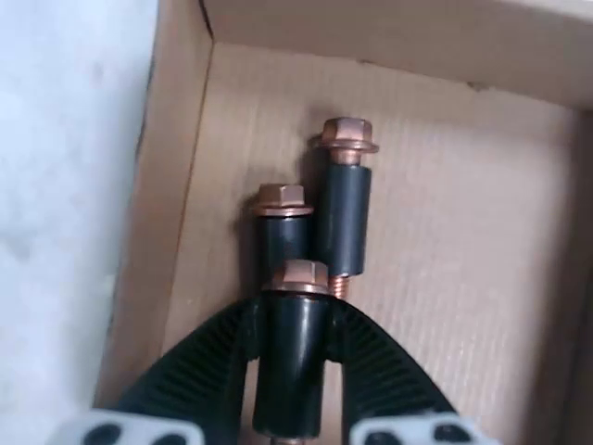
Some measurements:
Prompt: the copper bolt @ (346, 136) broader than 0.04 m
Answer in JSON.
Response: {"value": false}

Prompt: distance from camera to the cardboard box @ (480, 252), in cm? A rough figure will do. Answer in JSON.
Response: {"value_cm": 16}

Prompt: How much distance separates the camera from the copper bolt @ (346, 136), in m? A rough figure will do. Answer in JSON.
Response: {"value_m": 0.14}

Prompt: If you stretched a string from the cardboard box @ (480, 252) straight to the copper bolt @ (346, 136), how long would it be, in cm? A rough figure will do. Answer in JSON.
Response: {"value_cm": 7}

